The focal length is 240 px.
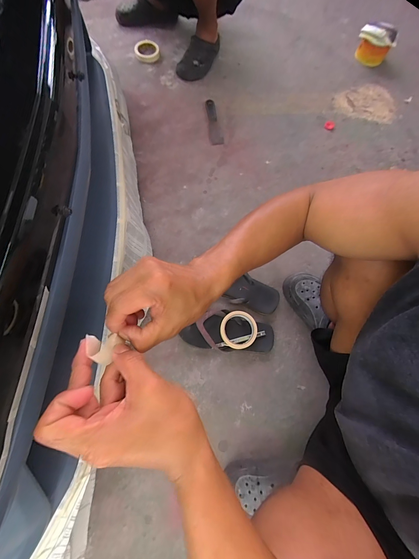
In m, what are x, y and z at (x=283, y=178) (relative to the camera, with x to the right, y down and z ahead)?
(0.264, -0.363, 0.877)

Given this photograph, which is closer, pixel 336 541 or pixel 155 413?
pixel 155 413

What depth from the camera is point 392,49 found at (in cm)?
117.2

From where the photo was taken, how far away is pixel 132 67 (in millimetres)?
989

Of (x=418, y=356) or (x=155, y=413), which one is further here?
(x=418, y=356)

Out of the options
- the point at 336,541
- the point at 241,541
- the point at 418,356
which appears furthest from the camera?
the point at 336,541

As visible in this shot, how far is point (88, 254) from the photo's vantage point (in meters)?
0.505

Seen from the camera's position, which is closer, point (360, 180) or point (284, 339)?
point (360, 180)

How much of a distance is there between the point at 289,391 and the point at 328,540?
1.275ft

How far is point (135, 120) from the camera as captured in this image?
35.86 inches

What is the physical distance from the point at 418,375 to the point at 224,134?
3.114 ft

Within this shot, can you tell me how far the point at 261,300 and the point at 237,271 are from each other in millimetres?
416

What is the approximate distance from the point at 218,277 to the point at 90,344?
15.5 cm

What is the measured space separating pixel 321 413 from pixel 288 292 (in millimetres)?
329

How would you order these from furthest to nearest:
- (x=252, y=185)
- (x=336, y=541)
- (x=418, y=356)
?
(x=252, y=185) > (x=336, y=541) > (x=418, y=356)

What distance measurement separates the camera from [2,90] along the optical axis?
0.489m

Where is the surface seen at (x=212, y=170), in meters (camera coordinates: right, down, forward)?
(0.010, -0.382, 0.858)

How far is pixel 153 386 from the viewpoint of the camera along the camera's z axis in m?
0.212

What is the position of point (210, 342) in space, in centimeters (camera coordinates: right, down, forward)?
(0.2, 16.6, 64.2)

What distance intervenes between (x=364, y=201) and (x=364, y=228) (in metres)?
0.035

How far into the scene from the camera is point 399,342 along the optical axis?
9.82 inches

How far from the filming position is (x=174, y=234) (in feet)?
2.513

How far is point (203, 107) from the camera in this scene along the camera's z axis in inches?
37.48
